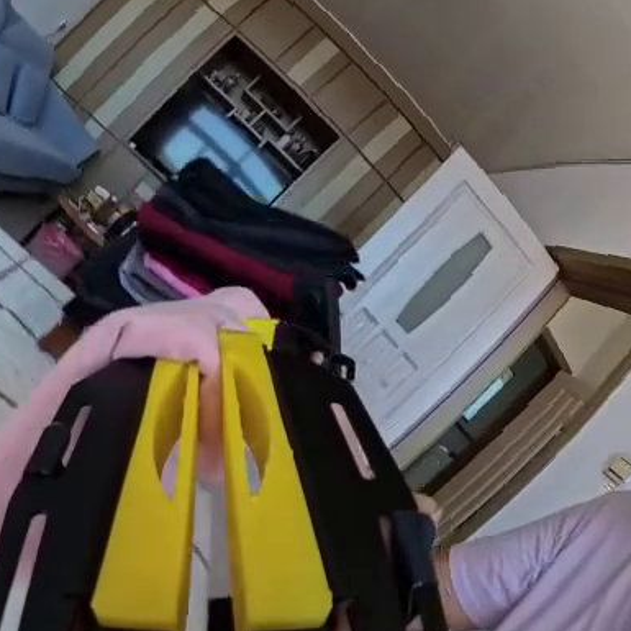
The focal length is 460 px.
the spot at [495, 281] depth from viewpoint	2.38 m
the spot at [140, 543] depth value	0.06 m
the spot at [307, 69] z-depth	3.45 m
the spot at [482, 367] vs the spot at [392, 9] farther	the spot at [392, 9]
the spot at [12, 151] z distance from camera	1.90 m
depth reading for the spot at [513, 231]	2.35 m
